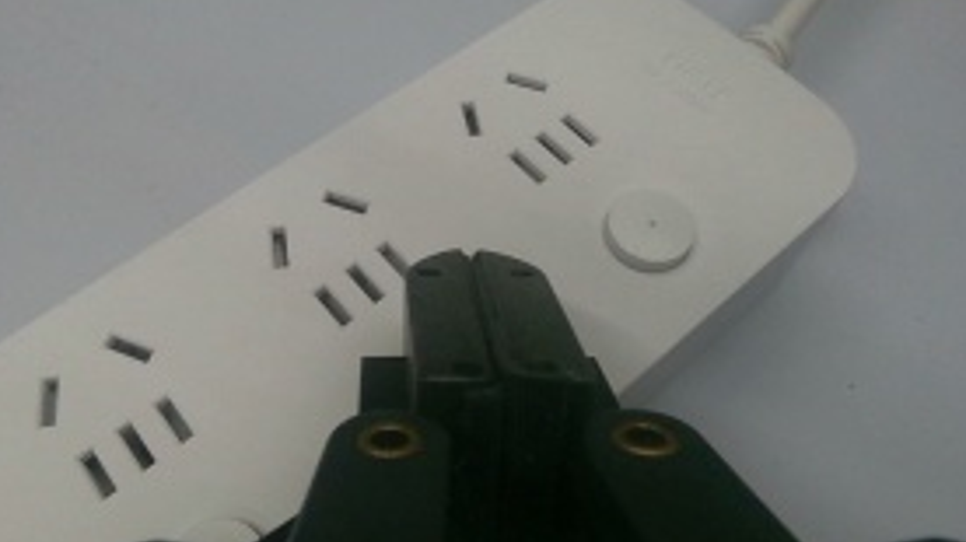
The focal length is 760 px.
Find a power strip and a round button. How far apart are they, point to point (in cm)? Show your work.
Power strip: pixel (218, 337), depth ≈ 11.8 cm
Round button: pixel (649, 229), depth ≈ 12.4 cm
Difference across the image ≈ 7.1 cm
Depth difference = 12.4 − 11.8 = 0.6 cm
Total distance = √(difference across the image² + depth difference²) = √(7.1² + 0.6²) = 7.1 cm
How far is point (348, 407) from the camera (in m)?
0.112
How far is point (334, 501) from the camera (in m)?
0.064
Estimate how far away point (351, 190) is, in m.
0.131
